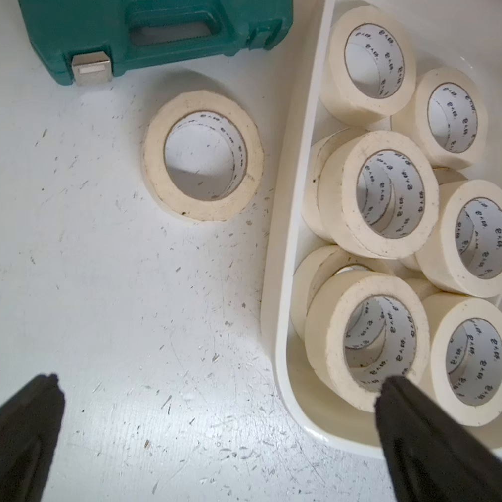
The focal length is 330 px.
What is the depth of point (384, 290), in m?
0.302
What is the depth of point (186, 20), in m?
0.330
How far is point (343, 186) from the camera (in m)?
0.300
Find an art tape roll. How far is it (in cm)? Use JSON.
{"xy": [366, 326], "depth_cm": 35.8}
